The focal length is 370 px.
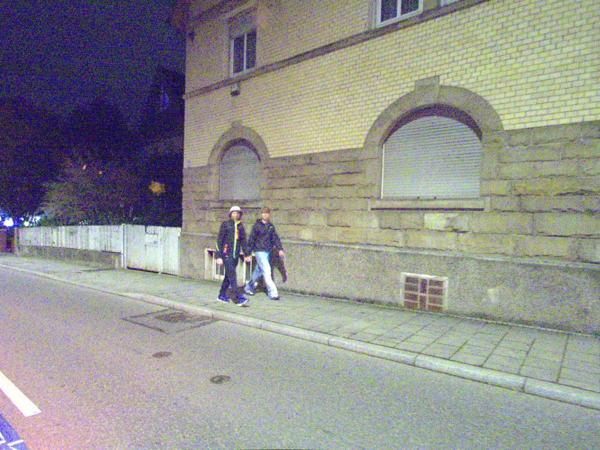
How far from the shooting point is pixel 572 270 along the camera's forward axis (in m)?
5.03

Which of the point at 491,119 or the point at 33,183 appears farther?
the point at 33,183

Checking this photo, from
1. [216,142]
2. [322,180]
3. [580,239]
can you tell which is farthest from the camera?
[216,142]

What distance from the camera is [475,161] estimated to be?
19.6 ft

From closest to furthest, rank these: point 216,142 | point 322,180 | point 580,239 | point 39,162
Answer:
point 580,239
point 322,180
point 216,142
point 39,162

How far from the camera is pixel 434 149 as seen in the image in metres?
6.32

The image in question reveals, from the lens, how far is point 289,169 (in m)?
7.99

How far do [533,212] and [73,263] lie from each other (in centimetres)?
1614

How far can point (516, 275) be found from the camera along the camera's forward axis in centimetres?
537

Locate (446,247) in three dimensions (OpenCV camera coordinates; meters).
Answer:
(2.29, 0.35, 6.00)

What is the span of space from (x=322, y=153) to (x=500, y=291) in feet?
12.8

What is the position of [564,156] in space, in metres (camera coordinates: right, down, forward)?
(3.45, -0.87, 5.07)

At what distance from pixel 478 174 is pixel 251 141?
5223 mm

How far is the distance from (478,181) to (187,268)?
7480 millimetres

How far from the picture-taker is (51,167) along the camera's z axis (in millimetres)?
27383

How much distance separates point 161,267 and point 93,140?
3230 centimetres

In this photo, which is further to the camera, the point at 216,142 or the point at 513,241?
the point at 216,142

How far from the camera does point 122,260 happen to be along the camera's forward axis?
41.8 feet

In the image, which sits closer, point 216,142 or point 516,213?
point 516,213

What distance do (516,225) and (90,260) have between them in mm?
14188

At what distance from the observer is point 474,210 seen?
576 cm

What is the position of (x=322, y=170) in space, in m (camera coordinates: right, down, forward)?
(0.43, -1.06, 7.45)

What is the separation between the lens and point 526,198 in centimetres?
539
